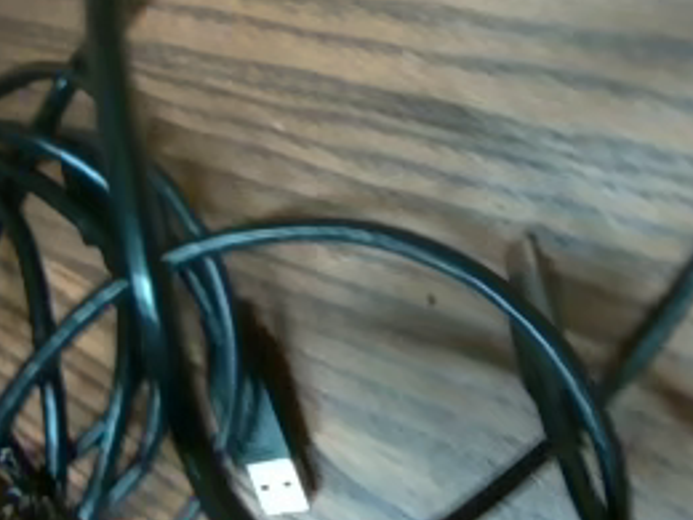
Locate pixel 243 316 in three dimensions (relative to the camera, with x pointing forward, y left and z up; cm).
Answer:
(20.1, 2.3, -1.3)

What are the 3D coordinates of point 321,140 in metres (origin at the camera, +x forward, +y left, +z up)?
(0.190, 0.005, 0.026)

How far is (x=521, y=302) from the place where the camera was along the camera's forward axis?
0.548 feet

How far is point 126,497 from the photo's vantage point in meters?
0.217

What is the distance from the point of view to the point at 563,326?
17.4cm

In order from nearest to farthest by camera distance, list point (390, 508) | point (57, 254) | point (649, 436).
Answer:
point (649, 436) < point (390, 508) < point (57, 254)

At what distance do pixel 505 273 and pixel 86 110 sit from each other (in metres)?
0.108

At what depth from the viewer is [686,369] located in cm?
16.6

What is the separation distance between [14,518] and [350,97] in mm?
120

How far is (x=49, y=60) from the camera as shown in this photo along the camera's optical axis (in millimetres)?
215

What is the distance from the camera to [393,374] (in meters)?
0.189

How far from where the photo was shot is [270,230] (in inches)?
7.35

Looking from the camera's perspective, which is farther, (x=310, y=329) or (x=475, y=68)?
(x=310, y=329)

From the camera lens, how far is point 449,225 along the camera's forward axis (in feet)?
0.593

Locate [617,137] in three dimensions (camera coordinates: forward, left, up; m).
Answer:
(0.166, -0.053, 0.024)

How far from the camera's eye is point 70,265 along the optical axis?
21.8 centimetres

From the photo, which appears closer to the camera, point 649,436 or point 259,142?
point 649,436

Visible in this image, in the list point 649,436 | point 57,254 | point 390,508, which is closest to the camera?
point 649,436

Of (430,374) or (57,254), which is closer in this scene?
(430,374)

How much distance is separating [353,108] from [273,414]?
0.070m

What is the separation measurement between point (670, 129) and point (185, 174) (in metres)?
0.108

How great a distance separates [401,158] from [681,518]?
92mm

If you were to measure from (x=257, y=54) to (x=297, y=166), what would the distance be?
27 millimetres
